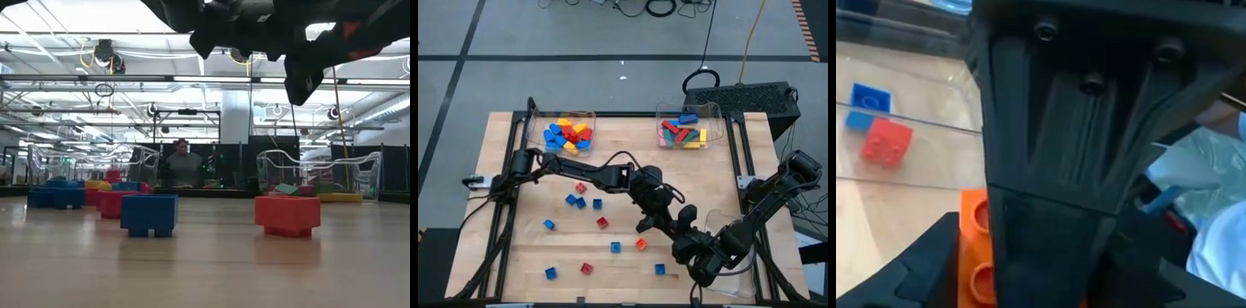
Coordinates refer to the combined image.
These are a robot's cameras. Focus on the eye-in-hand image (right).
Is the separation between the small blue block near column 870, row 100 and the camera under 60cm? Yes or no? Yes
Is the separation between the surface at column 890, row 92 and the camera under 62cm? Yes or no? Yes
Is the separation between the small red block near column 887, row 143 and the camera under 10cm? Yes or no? No
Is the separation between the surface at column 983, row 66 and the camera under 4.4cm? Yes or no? No
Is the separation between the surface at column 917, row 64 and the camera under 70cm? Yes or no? Yes
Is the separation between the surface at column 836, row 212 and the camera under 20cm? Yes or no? No
